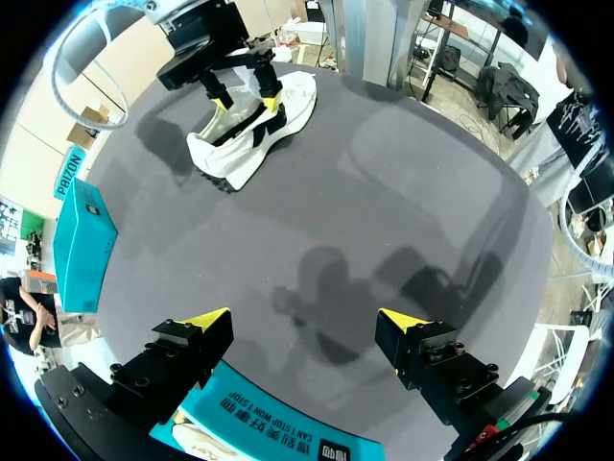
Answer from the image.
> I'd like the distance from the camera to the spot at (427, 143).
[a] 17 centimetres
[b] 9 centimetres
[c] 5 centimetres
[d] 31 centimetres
d
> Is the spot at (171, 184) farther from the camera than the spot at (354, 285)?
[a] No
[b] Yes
b
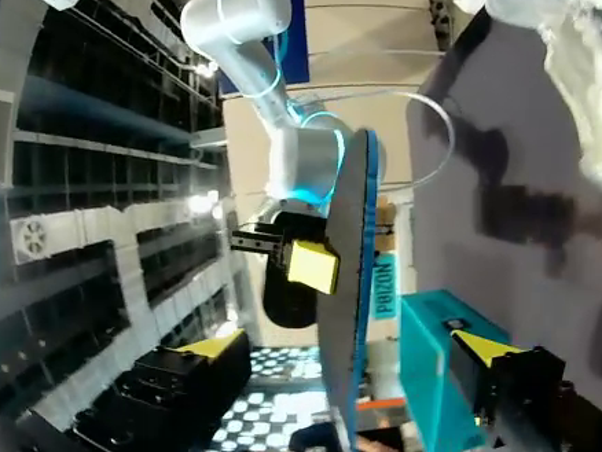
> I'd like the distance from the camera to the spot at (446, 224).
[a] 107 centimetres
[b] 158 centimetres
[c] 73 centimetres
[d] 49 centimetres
c
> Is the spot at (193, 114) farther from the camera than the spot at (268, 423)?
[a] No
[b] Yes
b
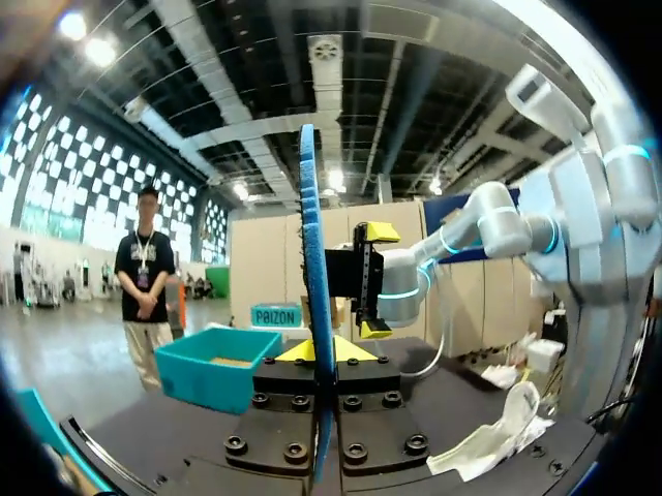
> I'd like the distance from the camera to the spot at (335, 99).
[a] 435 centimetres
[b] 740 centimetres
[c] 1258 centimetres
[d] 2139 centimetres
a
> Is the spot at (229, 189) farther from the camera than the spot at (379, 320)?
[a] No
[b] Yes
b
